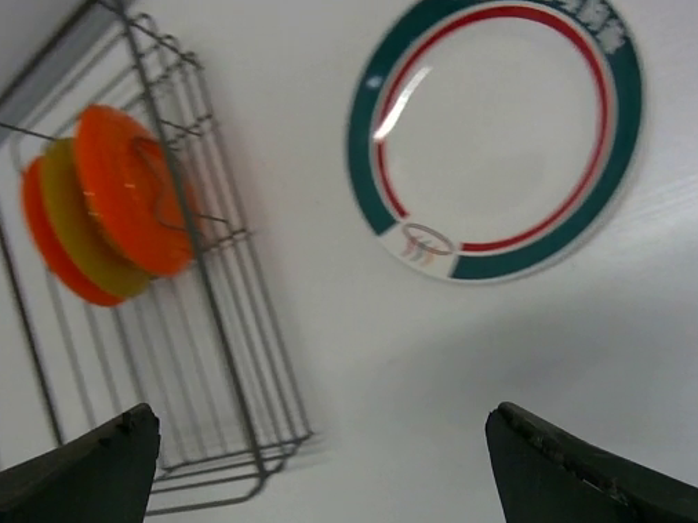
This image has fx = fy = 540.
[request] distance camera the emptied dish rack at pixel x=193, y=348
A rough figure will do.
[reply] 55 centimetres.
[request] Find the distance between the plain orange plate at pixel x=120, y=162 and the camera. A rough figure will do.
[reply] 42 centimetres.
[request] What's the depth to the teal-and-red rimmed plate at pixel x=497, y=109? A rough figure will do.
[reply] 36 centimetres.
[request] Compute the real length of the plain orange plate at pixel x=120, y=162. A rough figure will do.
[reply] 14 centimetres.
